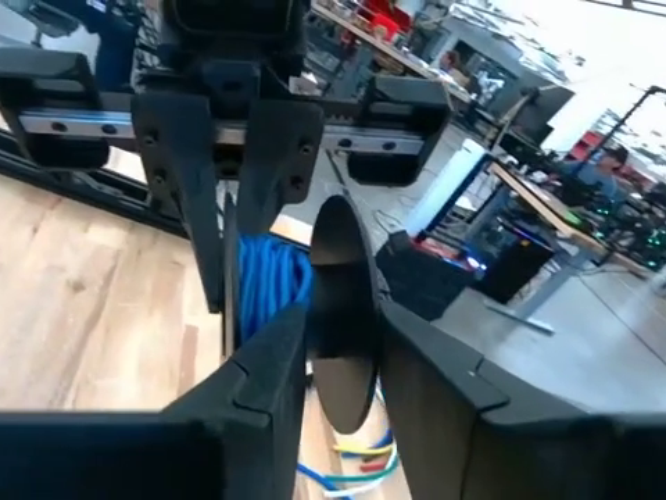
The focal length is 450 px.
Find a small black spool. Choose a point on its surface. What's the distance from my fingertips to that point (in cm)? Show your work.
Where the fingertips would meet: pixel (339, 320), depth: about 10.9 cm
Small black spool: pixel (344, 334), depth: about 11.3 cm
Forward = object depth - fingertip depth = 11.3 - 10.9 = 0.4 cm
Right of the fingertips: about 0.2 cm
Down from the fingertips: about 0.4 cm
Distance = sqrt(forward^2 + right^2 + down^2) = sqrt(0.4^2 + 0.2^2 + 0.4^2) = 0.6 cm
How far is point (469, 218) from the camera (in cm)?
348.3
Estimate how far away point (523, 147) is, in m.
3.339
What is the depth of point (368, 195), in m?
3.550
